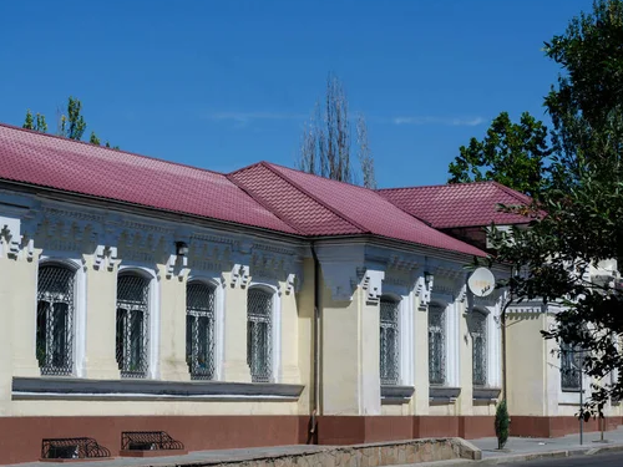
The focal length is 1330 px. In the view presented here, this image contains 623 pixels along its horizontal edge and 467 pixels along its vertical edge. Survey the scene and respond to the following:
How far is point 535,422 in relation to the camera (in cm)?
3735

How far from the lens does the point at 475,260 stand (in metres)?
11.6

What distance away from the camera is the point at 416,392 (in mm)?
32097

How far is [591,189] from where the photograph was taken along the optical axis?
10.7 m

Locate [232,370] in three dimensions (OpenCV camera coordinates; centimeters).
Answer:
(-171, 296, 2867)

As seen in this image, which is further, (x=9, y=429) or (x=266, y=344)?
(x=266, y=344)

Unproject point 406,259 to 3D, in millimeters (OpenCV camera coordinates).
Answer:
(2286, 628, 31845)

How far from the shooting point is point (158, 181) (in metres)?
29.1

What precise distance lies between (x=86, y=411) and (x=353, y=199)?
12783 millimetres

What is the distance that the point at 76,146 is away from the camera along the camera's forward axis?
28.7 metres

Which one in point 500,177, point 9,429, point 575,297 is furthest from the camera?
point 500,177

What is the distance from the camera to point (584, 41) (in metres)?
10.2

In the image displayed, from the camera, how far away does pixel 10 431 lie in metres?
22.6

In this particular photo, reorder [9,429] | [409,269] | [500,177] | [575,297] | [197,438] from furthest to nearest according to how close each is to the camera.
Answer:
[500,177] > [409,269] > [197,438] > [9,429] > [575,297]

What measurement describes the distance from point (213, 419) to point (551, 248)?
58.8 feet

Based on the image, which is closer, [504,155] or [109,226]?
[109,226]

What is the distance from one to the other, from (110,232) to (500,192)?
54.9 ft

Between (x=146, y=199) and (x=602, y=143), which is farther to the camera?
(x=146, y=199)

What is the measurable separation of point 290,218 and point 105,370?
8191 mm

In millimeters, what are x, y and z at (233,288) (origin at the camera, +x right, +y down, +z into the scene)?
(-1690, 1190, 28834)

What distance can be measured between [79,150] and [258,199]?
595 cm

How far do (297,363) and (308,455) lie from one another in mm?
9494

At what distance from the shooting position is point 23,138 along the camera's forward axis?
2703 centimetres
